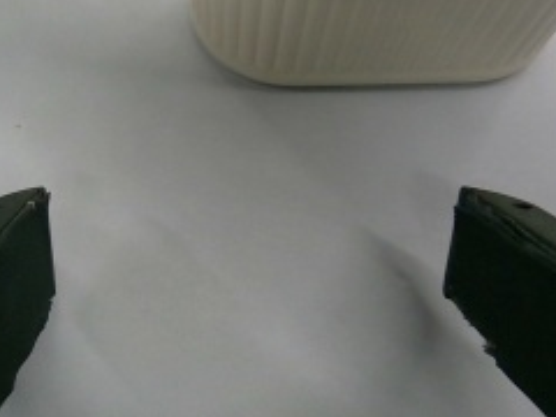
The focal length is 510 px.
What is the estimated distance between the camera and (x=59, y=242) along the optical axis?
11.1 cm

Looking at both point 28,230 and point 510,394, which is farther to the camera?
point 510,394

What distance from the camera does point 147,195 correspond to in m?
0.118

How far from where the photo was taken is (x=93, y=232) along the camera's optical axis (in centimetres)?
11.3

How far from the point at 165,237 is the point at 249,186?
0.024 meters

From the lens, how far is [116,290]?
108mm

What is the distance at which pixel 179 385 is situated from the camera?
103mm

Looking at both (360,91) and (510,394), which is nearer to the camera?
(510,394)

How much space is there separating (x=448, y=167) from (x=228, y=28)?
0.064 meters

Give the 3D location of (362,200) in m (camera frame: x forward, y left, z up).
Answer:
(0.124, -0.020, 0.002)

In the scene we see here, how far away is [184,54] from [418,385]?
3.90 inches

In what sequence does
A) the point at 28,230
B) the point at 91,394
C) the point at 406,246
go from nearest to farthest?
the point at 28,230 → the point at 91,394 → the point at 406,246

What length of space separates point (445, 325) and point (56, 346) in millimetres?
83

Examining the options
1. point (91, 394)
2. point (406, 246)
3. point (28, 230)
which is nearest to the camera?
point (28, 230)

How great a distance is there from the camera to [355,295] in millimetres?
115

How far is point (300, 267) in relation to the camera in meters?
0.116

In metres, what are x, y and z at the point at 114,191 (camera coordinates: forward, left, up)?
(0.118, 0.039, 0.004)

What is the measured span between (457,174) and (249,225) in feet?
0.173

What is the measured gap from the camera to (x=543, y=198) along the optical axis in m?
0.130

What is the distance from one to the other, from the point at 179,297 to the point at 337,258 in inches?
1.44

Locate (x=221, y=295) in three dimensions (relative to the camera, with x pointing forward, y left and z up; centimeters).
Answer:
(11.1, 1.3, -1.9)

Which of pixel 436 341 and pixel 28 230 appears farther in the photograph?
pixel 436 341

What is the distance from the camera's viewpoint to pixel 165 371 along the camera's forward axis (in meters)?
0.103
